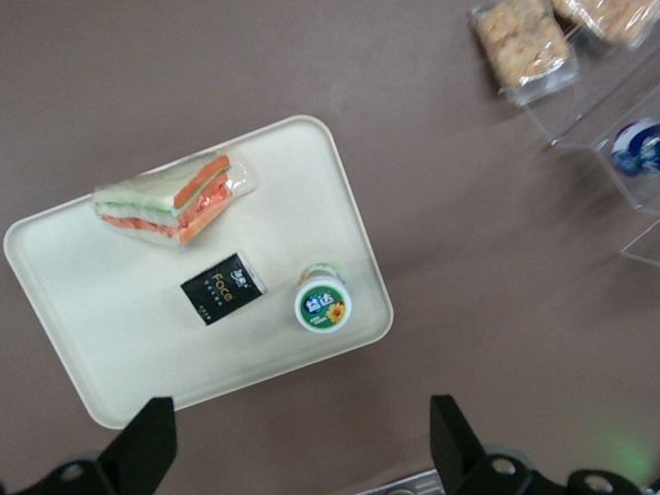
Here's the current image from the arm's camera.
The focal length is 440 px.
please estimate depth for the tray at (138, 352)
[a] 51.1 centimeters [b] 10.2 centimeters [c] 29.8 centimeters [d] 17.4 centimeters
[a] 51.1 centimeters
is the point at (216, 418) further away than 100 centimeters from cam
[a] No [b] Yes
[a] No
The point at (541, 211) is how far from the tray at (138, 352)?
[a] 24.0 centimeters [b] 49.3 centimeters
[b] 49.3 centimeters
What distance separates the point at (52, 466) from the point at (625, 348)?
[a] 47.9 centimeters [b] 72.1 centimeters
[b] 72.1 centimeters
